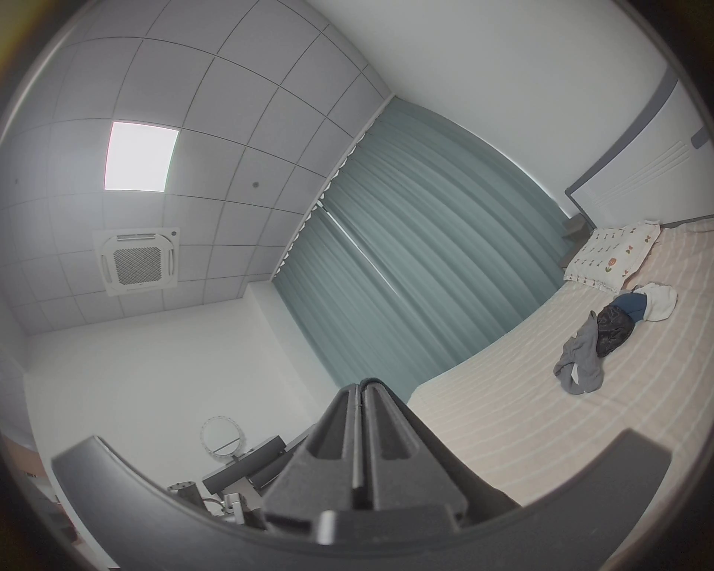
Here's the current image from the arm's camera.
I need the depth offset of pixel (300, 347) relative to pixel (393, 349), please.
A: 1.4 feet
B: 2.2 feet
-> B
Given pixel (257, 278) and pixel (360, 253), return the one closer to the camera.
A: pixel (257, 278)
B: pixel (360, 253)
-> B
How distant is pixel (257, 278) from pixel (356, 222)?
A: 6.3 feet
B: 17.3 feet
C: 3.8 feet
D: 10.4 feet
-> A
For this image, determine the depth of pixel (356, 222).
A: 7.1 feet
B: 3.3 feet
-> A
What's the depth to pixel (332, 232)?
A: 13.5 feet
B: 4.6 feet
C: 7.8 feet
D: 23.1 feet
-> C
